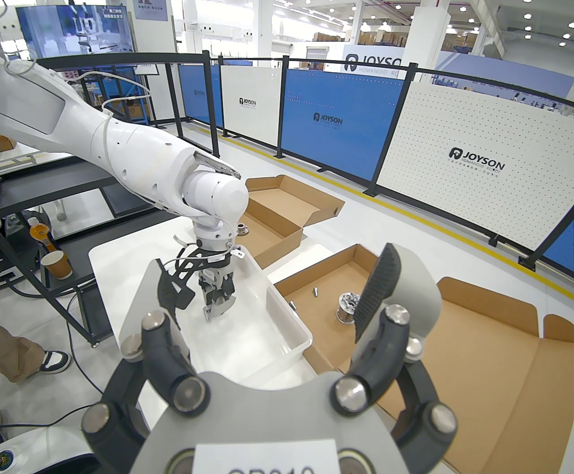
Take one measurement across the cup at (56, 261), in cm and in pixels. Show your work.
True size ≈ 10.8 cm
Edges: (48, 253), (69, 275)
Apparent size = √((69 − 48)² + (275 − 253)²) = 30 px
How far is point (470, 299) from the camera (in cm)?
42.4
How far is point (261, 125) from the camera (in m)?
2.808
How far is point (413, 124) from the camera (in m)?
1.669
